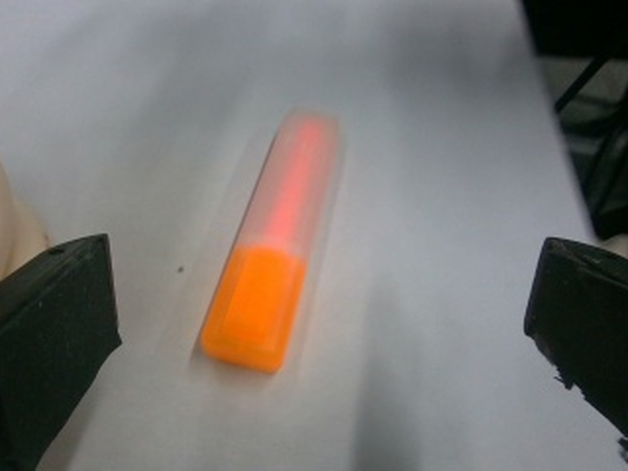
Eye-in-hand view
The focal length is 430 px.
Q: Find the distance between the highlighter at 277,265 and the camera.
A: 0.141 meters
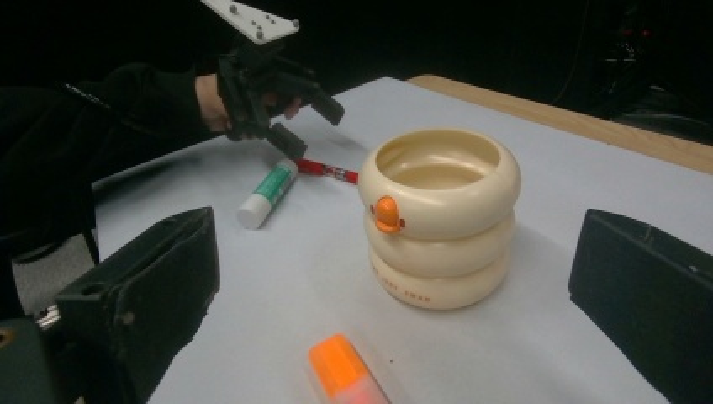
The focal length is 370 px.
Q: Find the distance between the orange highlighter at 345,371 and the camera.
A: 0.213 meters
